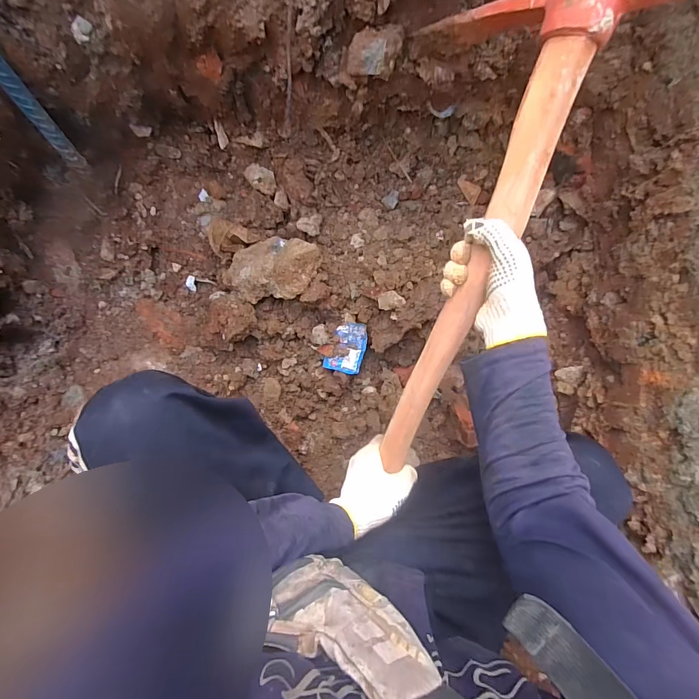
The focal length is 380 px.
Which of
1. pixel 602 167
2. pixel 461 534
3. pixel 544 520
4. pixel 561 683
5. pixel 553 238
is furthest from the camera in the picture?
pixel 553 238

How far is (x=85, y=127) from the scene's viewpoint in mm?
641

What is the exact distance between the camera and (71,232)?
2.351ft

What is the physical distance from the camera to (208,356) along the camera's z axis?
0.765 meters

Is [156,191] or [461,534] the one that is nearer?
[461,534]

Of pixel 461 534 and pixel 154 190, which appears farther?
pixel 154 190

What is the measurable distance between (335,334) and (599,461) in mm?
451

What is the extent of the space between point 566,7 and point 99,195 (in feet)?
2.397

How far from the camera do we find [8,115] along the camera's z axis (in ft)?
1.763

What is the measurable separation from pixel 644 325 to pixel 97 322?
3.037 ft

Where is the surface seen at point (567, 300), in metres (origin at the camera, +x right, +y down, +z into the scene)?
(0.409, -0.092, 0.705)

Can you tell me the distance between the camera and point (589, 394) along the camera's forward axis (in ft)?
2.070

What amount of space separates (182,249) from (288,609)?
695mm

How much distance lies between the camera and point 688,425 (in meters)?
0.458

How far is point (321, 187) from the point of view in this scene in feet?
2.421

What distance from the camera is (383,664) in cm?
24.6

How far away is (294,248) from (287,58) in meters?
0.273

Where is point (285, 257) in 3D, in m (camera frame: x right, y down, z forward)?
(-0.112, -0.162, 0.665)

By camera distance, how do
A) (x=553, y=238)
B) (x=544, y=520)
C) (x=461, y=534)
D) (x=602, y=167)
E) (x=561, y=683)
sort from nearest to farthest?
(x=561, y=683) → (x=544, y=520) → (x=461, y=534) → (x=602, y=167) → (x=553, y=238)

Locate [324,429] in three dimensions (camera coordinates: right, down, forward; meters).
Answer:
(-0.049, 0.159, 0.749)

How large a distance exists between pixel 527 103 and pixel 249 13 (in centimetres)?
39.5

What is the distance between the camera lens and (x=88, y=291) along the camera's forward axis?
723 mm

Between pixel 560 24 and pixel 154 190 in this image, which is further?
pixel 154 190
